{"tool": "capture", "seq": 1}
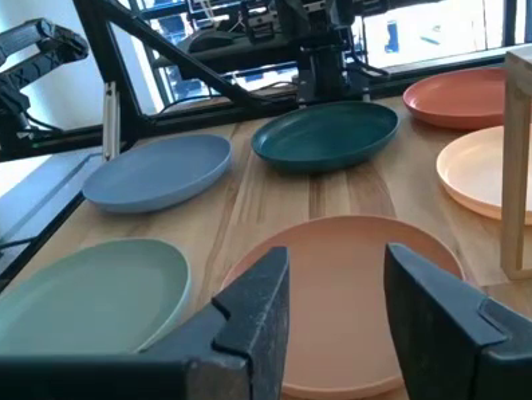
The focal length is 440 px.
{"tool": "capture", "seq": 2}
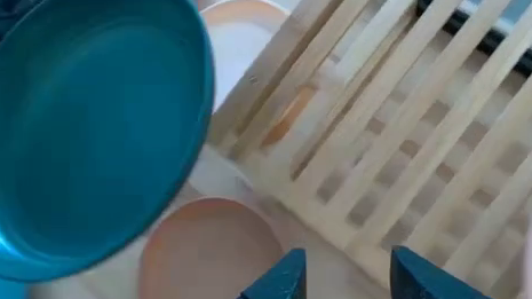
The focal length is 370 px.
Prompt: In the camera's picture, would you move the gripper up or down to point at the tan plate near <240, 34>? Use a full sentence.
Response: Going by the hand-eye camera, the hand must shift toward the tan plate near <240, 34> up.

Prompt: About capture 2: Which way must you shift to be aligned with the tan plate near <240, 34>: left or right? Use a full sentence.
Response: To line up with the tan plate near <240, 34>, the gripper must shift left.

